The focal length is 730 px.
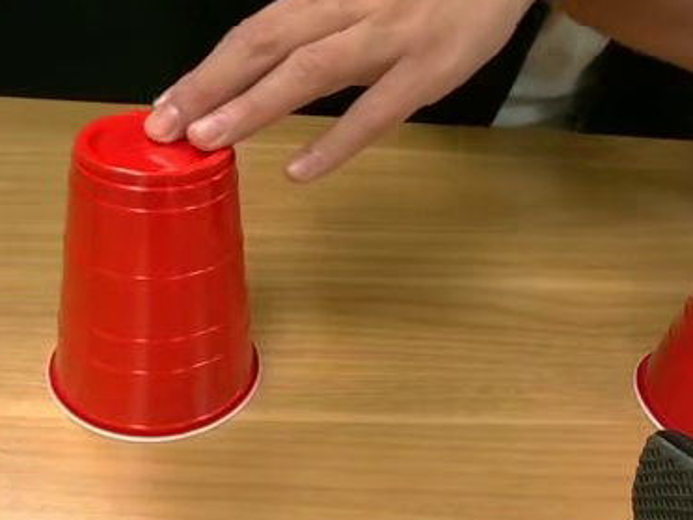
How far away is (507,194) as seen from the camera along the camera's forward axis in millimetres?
538

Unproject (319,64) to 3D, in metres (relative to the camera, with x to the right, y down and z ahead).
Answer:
(-0.010, -0.073, 0.269)

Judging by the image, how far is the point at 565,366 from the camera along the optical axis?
0.38 m

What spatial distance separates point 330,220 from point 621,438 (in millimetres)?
215

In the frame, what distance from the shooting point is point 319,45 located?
0.889 ft

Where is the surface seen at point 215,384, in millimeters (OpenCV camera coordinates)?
(-55, 52, 305)

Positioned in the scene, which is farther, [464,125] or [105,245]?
[464,125]

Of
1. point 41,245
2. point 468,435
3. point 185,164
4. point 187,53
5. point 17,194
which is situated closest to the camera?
point 185,164

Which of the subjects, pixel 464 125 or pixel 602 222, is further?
pixel 464 125

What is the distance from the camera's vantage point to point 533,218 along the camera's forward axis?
20.13 inches

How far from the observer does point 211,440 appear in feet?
0.99

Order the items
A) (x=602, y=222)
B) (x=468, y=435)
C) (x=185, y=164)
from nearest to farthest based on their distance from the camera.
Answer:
(x=185, y=164), (x=468, y=435), (x=602, y=222)

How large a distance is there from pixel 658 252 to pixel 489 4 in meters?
0.27

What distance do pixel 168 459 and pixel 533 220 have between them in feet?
1.03

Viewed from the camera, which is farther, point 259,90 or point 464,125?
point 464,125

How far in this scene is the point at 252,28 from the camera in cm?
27.4

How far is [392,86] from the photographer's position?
28.0 cm

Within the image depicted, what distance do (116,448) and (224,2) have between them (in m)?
0.42

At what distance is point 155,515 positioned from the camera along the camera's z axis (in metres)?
0.27

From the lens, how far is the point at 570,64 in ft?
2.13

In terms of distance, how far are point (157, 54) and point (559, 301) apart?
0.39 metres

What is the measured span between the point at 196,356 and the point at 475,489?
0.409ft

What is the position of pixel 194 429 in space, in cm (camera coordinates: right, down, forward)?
(-6.4, 7.1, 30.5)
